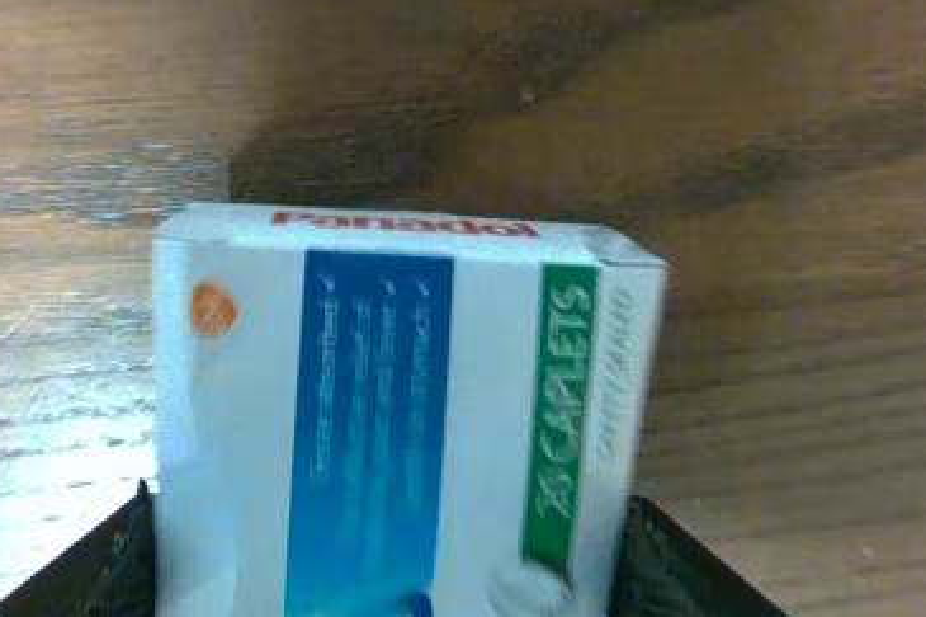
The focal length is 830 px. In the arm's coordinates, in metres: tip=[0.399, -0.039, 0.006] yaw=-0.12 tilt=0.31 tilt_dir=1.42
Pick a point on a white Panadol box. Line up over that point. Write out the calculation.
White Panadol box: at (404, 351)
Where the gripper would land: (386, 563)
Offset right in the image ≈ 0.002 m
Offset up in the image ≈ 0.028 m
Image right, in the arm's axes = (cos(yaw), sin(yaw)) = (cos(-0.12), sin(-0.12)) = (0.993, -0.120)
Image up, in the arm's axes = (-sin(yaw), cos(yaw)) = (0.120, 0.993)
Move = offset right × image right + offset up × image up = 0.002 × (0.993, -0.120) + 0.028 × (0.120, 0.993) = (0.005, 0.028) m
Goal = tip + move = (0.399, -0.039) + (0.005, 0.028) = (0.404, -0.011) m
Distance to move = √(0.005² + 0.028²) = 0.028 m
Already lined up (within 0.02 m)? 0.028 ≥ 0.02, so no
